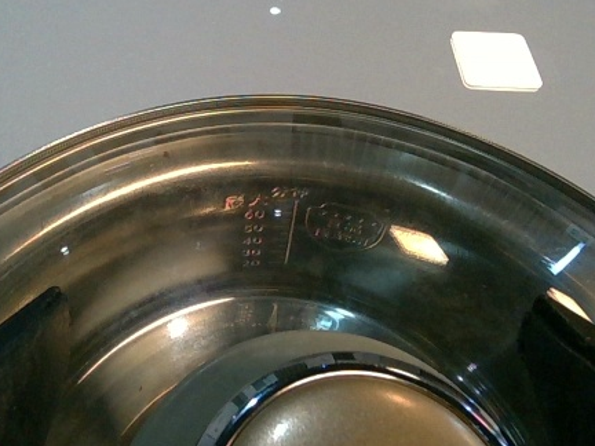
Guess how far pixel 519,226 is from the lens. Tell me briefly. Pixel 519,226 lies at roughly 17.8cm from the camera.
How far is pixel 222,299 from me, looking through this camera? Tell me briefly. The z-distance from the camera to pixel 222,299 is 19.9cm.
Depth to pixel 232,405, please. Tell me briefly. In this image, the depth of pixel 232,405 is roughly 7.5cm.
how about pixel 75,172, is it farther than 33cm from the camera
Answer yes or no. no
